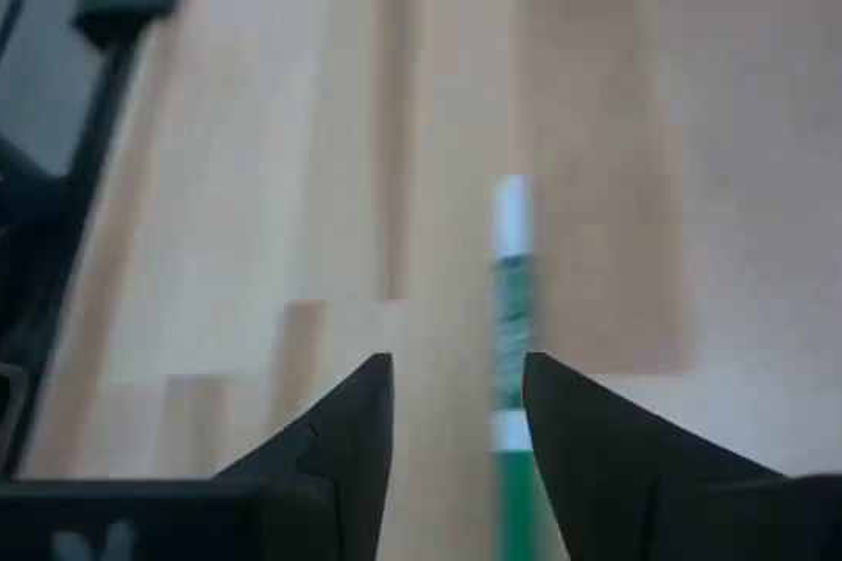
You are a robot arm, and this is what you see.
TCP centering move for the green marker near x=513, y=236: right: 2.5 cm, up: 1.0 cm
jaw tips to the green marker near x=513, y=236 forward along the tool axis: 7.4 cm
